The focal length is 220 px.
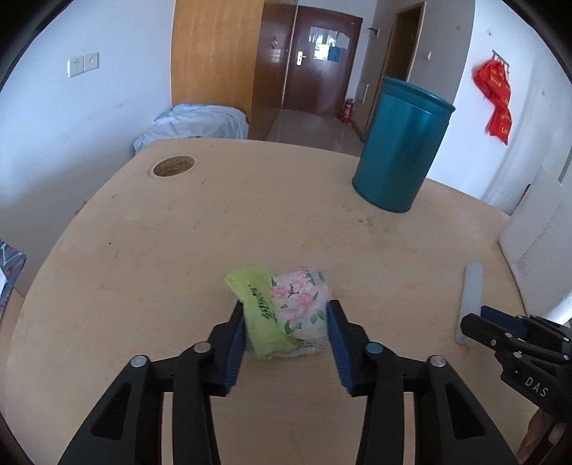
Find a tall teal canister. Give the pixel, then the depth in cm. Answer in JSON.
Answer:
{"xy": [400, 150], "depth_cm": 18.3}

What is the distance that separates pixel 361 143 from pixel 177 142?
275.9cm

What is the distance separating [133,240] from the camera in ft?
0.52

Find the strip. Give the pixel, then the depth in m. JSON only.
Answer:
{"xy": [470, 304], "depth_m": 0.150}

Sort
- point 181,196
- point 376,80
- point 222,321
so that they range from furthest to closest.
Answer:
point 376,80 > point 181,196 > point 222,321

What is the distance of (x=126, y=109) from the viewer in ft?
2.33

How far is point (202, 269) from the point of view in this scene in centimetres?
14.9

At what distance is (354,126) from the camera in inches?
115.27

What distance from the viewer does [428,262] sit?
184mm

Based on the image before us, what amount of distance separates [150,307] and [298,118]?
11.172ft

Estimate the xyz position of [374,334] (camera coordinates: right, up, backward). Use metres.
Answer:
(0.058, -0.057, -0.132)

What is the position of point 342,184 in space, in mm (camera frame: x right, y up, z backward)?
(67, 78, -253)

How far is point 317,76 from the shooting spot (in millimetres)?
2697

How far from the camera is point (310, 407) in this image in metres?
0.10

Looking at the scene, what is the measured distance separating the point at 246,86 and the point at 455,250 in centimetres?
137.9

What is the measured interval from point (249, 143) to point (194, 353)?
305mm

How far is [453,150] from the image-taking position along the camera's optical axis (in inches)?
43.12

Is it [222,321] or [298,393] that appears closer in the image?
[298,393]

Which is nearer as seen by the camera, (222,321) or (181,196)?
(222,321)
